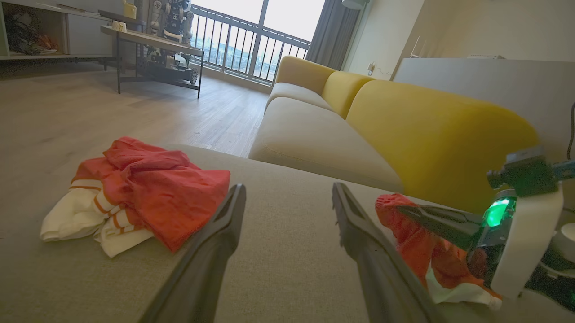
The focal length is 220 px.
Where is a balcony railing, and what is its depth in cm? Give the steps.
Pixel: (244, 47)
Edge pixels: (235, 74), (251, 22)
Span in the image = √((251 − 235)² + (74 − 22)²) = 54 px
Physical span ≈ 86.8 cm
Distance from the camera = focal length × physical span / span in the image = 220 × 86.8 / 54 = 353.6 cm
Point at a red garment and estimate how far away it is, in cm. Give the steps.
Pixel: (168, 193)
Edge pixels: (129, 221), (169, 151)
Span in the image = √((169 − 129)² + (221 − 151)²) = 81 px
Physical span ≈ 10.0 cm
Distance from the camera = focal length × physical span / span in the image = 220 × 10.0 / 81 = 27.2 cm
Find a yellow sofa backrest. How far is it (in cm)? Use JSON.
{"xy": [444, 135], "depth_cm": 74.9}
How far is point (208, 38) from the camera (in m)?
3.664
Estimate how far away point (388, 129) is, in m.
1.090
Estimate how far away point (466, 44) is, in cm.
147.9
